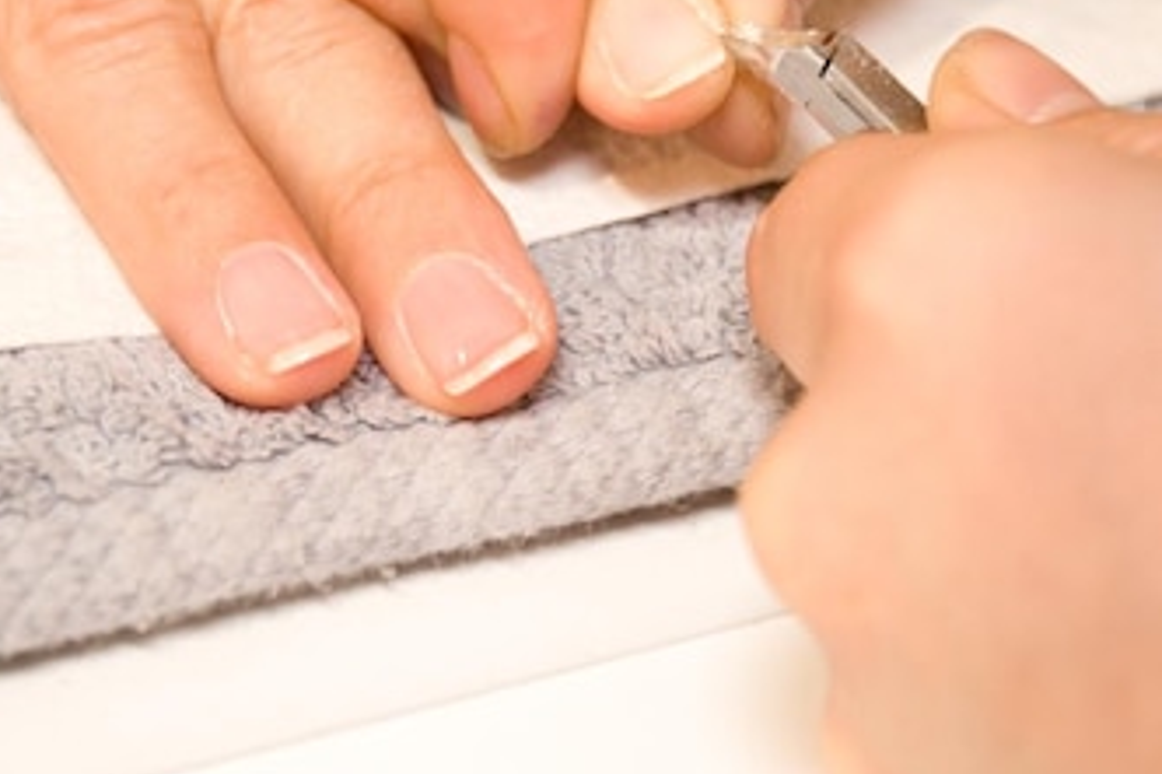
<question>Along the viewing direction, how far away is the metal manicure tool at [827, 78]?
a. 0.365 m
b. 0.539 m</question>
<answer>a.</answer>
